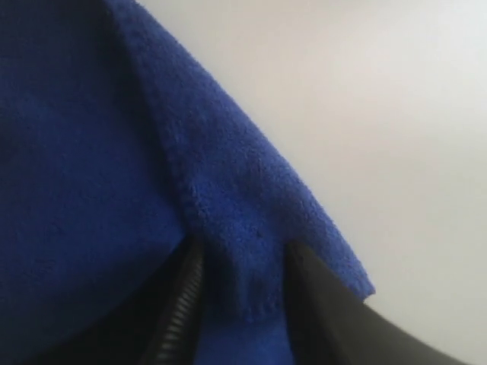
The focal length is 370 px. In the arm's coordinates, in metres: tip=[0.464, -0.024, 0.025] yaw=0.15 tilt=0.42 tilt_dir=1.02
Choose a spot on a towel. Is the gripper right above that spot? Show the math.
Towel: at (129, 155)
Spot straight below the gripper: (222, 247)
Gap right in the picture ~ -0.034 m
Gap up in the picture ~ 0.035 m
Picture right, in the arm's axes = (cos(yaw), sin(yaw)) = (cos(0.15), sin(0.15)) = (0.989, 0.149)
Picture up, in the arm's axes = (-sin(yaw), cos(yaw)) = (-0.149, 0.989)
Move = gap right * picture right + gap up * picture up = -0.034 * (0.989, 0.149) + 0.035 * (-0.149, 0.989) = (-0.039, 0.030) m
Goal = tip + move = (0.464, -0.024) + (-0.039, 0.030) = (0.425, 0.006) m
Length of the move = sqrt((-0.039)**2 + 0.030**2) = 0.049 m
Lined up (within 0.02 m)? 0.049 >= 0.02, so no
